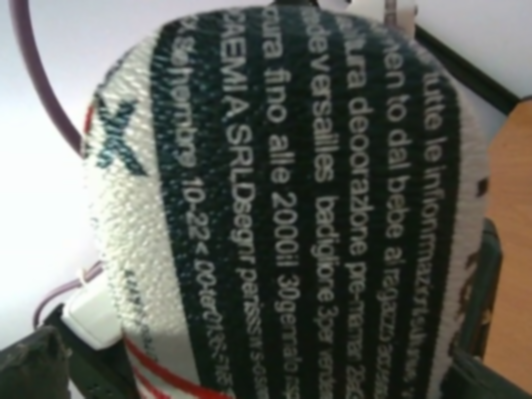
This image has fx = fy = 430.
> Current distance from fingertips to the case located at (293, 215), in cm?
5.0 cm
